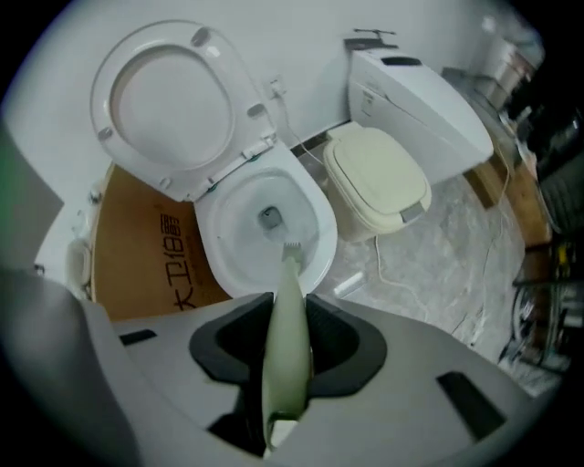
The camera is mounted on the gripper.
Input: Is it the case that the surface at (246, 107) lies farther from the camera than the surface at (273, 147)? Yes or no?
Output: No
Input: Is it the case that the surface at (230, 167) lies farther from the camera than the surface at (259, 303)? Yes or no?
Output: Yes
Input: Is it the case that the toilet brush seen at (287, 320) lies farther from the camera than the surface at (385, 254)? Yes or no?
Output: No
Input: Is it the case that the surface at (219, 274) lies farther from the camera than the surface at (335, 242)? Yes or no?
Output: Yes
Input: Give an estimate of the distance between the surface at (273, 147) and the toilet brush seen at (287, 320). Roughly is fine.
Output: 424 mm
Input: If I drew a straight line from the surface at (219, 274) to the surface at (385, 254), how long would it be? Roughly is fine.
Output: 685 mm
